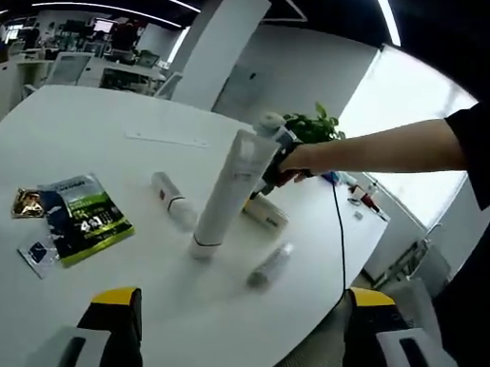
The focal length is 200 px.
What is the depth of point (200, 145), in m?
0.63
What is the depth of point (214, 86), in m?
2.77
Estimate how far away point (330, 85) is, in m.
2.30
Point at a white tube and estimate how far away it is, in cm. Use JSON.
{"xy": [252, 152], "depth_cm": 20.1}
